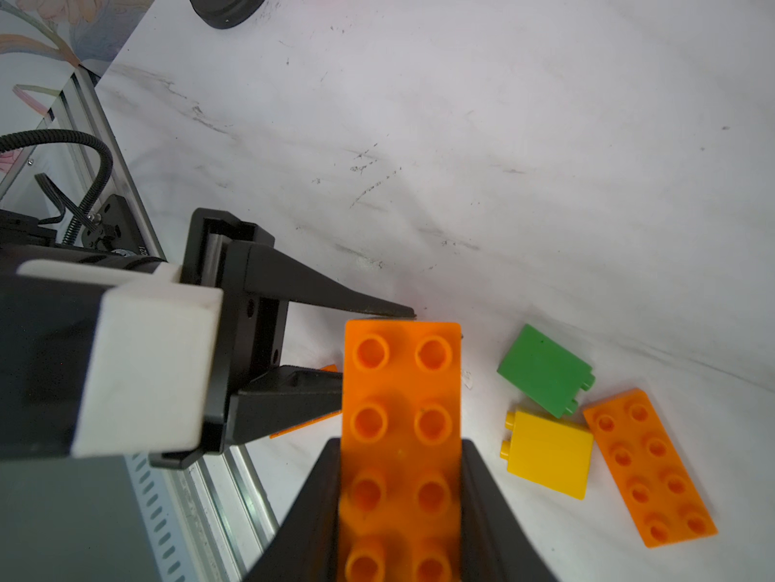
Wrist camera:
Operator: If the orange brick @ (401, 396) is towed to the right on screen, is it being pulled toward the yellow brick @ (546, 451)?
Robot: yes
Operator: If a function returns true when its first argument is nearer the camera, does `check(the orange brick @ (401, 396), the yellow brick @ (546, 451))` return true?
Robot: yes
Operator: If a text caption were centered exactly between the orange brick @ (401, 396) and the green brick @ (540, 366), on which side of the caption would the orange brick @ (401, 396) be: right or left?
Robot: left
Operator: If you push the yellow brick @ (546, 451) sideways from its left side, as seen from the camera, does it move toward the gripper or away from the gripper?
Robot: away from the gripper
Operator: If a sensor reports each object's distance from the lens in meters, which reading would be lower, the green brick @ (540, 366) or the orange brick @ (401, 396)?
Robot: the orange brick
